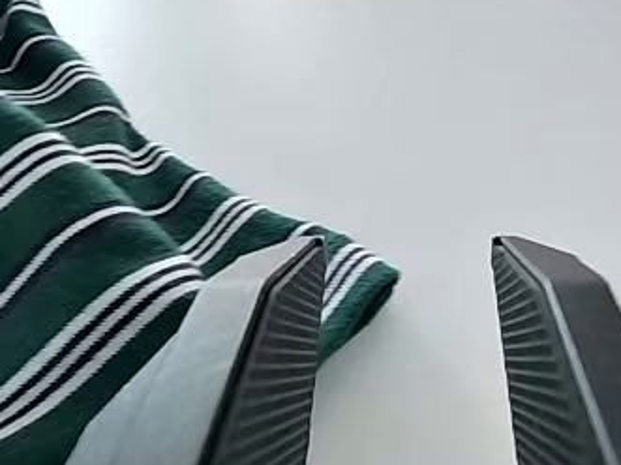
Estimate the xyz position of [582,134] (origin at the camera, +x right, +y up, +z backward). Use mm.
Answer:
(87, 32, -170)

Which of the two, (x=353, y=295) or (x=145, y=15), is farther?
(x=145, y=15)

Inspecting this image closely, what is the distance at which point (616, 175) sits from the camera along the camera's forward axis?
0.157 meters

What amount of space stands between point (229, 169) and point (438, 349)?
0.082 meters

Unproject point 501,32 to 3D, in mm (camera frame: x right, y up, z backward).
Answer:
(75, 80, -215)

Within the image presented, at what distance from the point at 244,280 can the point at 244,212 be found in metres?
0.072

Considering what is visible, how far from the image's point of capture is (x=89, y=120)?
7.14 inches

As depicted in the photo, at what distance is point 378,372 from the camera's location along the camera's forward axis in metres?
0.126

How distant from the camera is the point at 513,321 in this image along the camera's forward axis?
87mm

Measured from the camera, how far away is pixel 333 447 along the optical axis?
0.382 ft

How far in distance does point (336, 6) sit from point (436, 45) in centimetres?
4.8

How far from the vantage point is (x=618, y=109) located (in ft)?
0.583

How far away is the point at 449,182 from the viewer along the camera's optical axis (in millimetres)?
160

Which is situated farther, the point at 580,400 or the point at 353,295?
the point at 353,295

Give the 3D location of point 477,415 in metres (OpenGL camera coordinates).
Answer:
(0.035, -0.039, -0.117)

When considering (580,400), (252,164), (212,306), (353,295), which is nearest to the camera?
(580,400)

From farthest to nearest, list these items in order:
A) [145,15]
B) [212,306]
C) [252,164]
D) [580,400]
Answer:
1. [145,15]
2. [252,164]
3. [212,306]
4. [580,400]

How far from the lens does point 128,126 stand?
0.587 ft

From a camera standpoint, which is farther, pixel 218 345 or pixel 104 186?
pixel 104 186

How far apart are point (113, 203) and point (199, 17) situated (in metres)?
0.124

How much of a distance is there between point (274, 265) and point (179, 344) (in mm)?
20

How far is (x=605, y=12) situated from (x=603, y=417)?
22.2 cm

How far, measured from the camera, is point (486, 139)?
0.171 m
